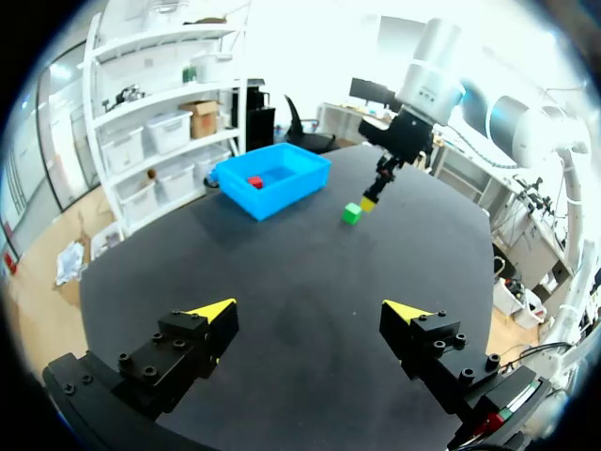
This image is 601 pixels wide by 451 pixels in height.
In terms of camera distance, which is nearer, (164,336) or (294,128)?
(164,336)

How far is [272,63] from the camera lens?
5.414 feet

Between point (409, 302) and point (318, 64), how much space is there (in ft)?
9.96

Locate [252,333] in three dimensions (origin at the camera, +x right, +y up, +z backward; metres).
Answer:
(-0.074, -0.135, -0.227)

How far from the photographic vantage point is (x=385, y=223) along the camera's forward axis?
1.434 feet

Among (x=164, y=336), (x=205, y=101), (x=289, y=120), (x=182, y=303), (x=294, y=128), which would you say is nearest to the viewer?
(x=164, y=336)

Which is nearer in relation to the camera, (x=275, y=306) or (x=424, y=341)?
(x=424, y=341)

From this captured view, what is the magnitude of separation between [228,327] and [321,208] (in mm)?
374

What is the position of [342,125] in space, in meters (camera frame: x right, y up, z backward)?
(0.560, 1.766, -2.987)

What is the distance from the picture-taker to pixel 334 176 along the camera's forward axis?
0.57 meters

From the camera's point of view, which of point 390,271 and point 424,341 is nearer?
point 424,341

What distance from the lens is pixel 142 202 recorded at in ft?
3.33

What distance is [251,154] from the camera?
45.8 centimetres

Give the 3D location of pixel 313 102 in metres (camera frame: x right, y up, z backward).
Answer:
(0.059, 1.823, -2.425)

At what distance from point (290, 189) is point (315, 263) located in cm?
16.8

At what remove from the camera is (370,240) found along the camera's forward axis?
387 mm

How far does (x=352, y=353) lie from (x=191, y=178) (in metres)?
1.52

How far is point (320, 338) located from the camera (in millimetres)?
234

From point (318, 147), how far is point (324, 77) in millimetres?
1732

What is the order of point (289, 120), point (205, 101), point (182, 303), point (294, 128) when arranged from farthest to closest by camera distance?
1. point (289, 120)
2. point (294, 128)
3. point (205, 101)
4. point (182, 303)

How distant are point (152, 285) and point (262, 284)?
18.9 cm

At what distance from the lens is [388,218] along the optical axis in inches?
17.83

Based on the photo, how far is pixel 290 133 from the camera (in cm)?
164.4
